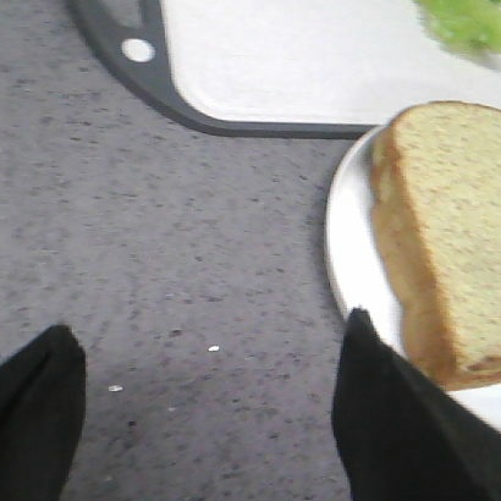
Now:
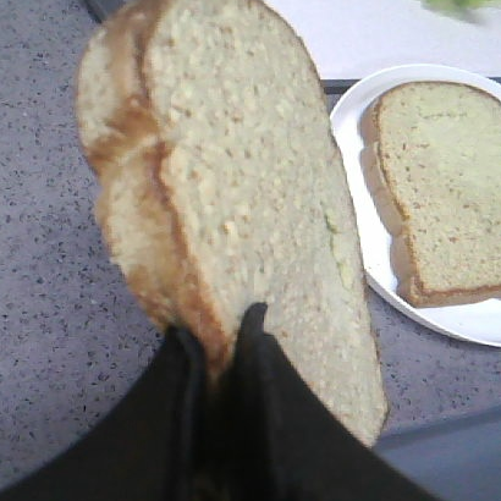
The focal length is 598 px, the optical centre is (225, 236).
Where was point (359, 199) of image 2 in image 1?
[368, 263]
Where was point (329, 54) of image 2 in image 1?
[342, 94]
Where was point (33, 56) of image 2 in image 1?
[13, 82]
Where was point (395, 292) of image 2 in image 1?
hidden
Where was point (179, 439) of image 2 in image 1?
on the gripper
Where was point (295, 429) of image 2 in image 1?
on the gripper
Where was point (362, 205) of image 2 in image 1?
[371, 270]
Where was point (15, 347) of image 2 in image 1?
out of view
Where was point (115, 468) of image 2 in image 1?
on the gripper
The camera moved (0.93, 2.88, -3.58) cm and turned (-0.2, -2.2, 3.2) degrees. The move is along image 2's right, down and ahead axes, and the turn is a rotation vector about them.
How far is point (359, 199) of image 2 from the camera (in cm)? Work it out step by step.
Same point in image 1: (368, 263)
Lens distortion: small
Corrected for the turn = (368, 263) rotated by (0.2, 2.2, -3.2) degrees = (394, 252)
Shift in y = 252 − 199 = 53 px
Pixels from centre = 252 − 236 = 16 px
Depth = (focal length × move down − pixels from centre × move ahead) ÷ shift = (598 × 2.88 − 16 × (-3.58)) ÷ 53 = (1722.24 − (-57.28)) ÷ 53 = 1779.52 ÷ 53 = 33.6 cm
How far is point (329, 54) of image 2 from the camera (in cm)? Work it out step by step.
Same point in image 1: (342, 94)
Lens distortion: small
Corrected for the turn = (342, 94) rotated by (0.2, 2.2, -3.2) degrees = (358, 84)
Shift in y = 84 − 54 = 30 px
Pixels from centre = 84 − 236 = -152 px
Depth = (focal length × move down − pixels from centre × move ahead) ÷ shift = (598 × 2.88 − (-152) × (-3.58)) ÷ 30 = (1722.24 − 544.16) ÷ 30 = 1178.08 ÷ 30 = 39.3 cm
